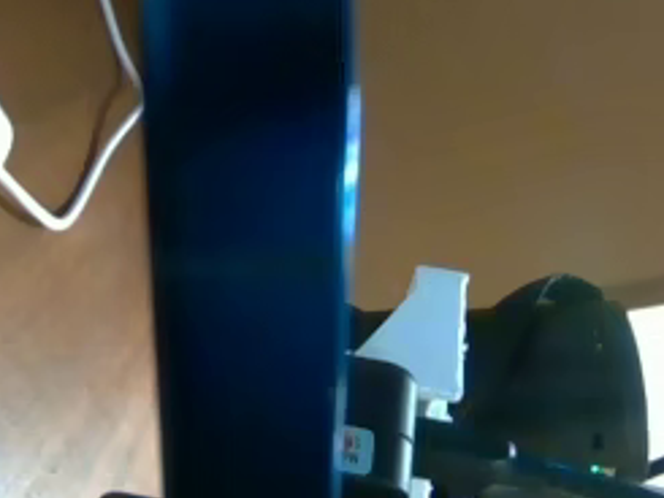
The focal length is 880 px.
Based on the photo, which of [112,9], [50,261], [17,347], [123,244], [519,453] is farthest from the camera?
[112,9]

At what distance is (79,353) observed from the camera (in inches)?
24.64

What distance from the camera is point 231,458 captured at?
6.2 centimetres

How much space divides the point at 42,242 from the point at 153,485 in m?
0.212

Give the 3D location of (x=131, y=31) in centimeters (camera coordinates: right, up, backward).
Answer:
(-19.1, 20.7, -81.7)

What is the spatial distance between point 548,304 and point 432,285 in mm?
99

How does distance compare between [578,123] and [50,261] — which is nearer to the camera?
[50,261]

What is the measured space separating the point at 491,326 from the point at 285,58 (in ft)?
0.745

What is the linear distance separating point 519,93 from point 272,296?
842 millimetres

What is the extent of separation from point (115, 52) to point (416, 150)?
31.6 cm

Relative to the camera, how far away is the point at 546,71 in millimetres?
852

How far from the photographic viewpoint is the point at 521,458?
25.4cm

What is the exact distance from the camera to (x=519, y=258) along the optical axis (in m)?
0.929

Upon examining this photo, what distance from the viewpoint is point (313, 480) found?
0.063m

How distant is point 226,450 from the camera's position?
61 mm

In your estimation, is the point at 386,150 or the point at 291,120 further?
the point at 386,150

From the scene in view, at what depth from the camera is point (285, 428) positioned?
61 mm

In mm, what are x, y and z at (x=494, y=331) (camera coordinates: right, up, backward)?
(48, -25, -270)

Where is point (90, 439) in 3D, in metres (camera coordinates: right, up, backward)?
(-0.172, -0.136, -0.616)

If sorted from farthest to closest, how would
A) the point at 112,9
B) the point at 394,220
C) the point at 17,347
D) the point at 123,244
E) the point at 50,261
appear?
the point at 394,220 > the point at 112,9 > the point at 123,244 > the point at 50,261 > the point at 17,347

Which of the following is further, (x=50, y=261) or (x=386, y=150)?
(x=386, y=150)

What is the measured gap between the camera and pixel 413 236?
94.4cm

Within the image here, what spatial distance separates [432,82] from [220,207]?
33.29 inches
